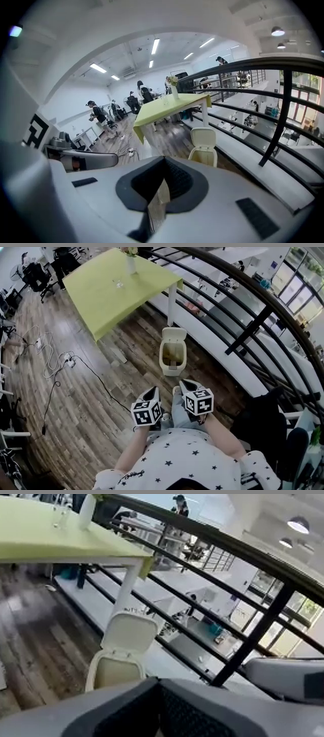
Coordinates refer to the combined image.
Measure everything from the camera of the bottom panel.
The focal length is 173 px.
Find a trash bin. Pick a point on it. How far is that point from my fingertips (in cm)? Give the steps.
Where the fingertips would meet: at (164, 673), depth ≈ 11.0 cm
Trash bin: at (119, 651), depth ≈ 71.3 cm
Ahead = object depth − fingertip depth = 71.3 − 11.0 = 60.3 cm
Right of the fingertips ≈ -14.8 cm
Down from the fingertips ≈ 19.5 cm
Straight-line distance = √(ahead² + right² + down²) = √(60.3² + (-14.8)² + 19.5²) = 65.1 cm
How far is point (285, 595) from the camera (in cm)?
69.3
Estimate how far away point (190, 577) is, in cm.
393.9
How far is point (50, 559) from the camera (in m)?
0.532
